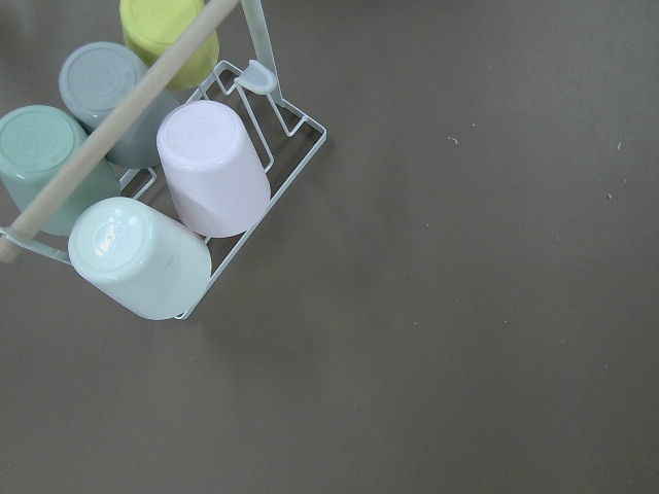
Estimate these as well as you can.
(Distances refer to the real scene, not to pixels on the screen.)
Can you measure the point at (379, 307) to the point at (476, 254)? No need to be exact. ~11 cm
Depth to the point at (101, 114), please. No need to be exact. Looks like 32 cm.
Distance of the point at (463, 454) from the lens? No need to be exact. 42 cm, roughly.
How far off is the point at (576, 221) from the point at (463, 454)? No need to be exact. approx 24 cm
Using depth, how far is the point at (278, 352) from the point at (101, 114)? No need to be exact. I'd say 24 cm.
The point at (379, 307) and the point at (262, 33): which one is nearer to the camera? The point at (262, 33) is closer.
